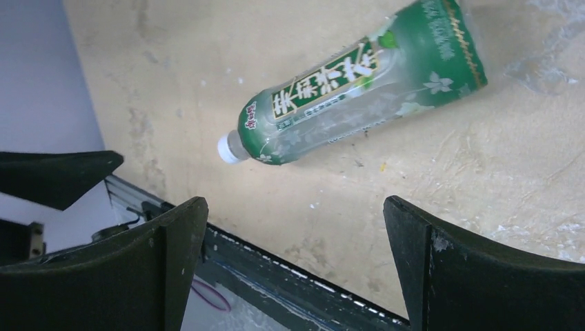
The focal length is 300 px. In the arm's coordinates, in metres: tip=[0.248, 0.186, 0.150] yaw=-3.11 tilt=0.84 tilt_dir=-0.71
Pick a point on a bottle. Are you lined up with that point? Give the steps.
Bottle: pixel (409, 69)
Where the gripper would land if it went straight down: (400, 142)
Offset right in the image ≈ 0.024 m
Offset up in the image ≈ 0.061 m
Image right, in the arm's axes = (cos(yaw), sin(yaw)) = (cos(-3.11), sin(-3.11)) = (-1.000, -0.032)
Image up, in the arm's axes = (-sin(yaw), cos(yaw)) = (0.032, -1.000)
Move = offset right × image right + offset up × image up = 0.024 × (-1.000, -0.032) + 0.061 × (0.032, -1.000) = (-0.022, -0.062) m
Goal = tip + move = (0.248, 0.186) + (-0.022, -0.062) = (0.226, 0.124) m
Length of the move = √((-0.022)² + (-0.062)²) = 0.066 m
Lined up (within 0.02 m)? 0.066 ≥ 0.02, so no
